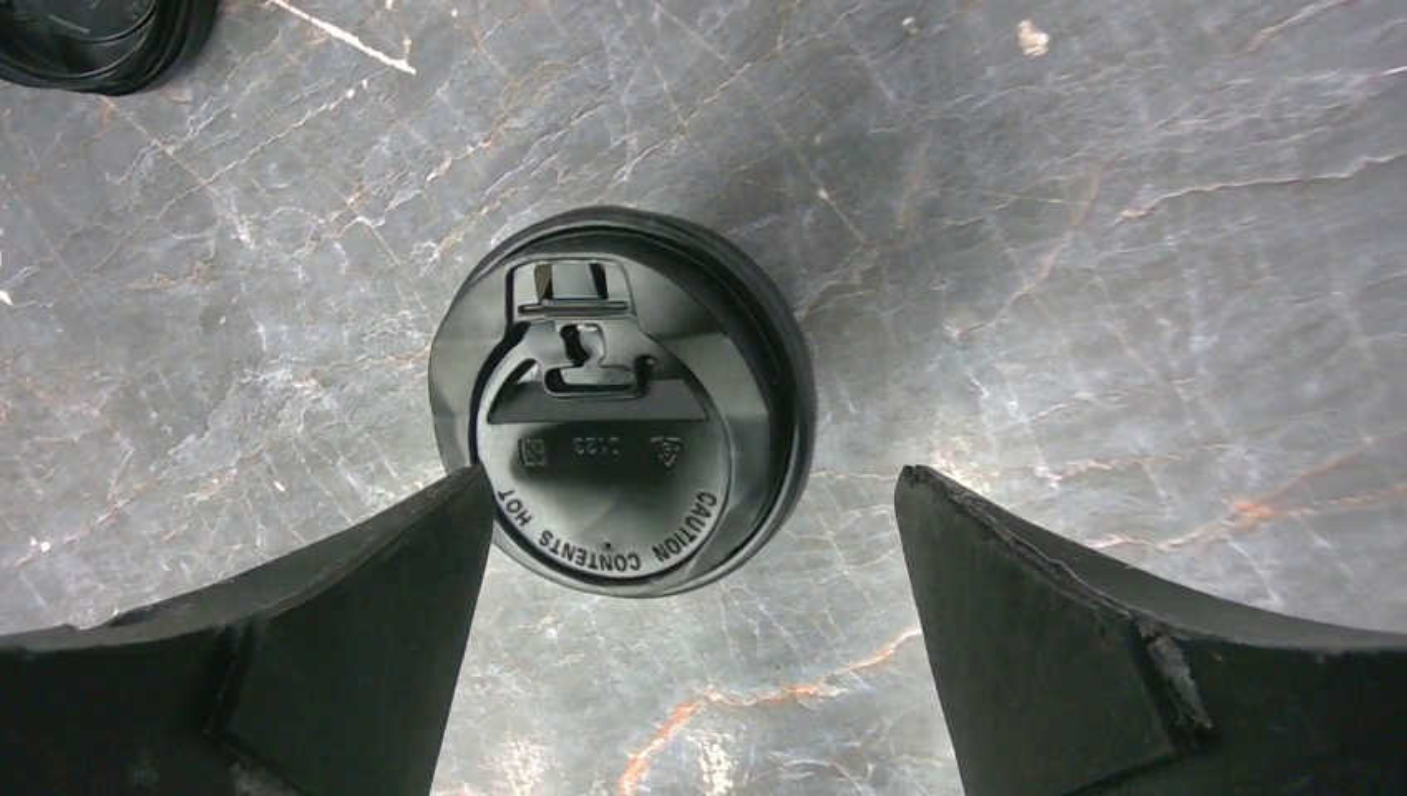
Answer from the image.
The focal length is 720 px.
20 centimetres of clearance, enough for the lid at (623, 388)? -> yep
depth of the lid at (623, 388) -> 14.6 centimetres
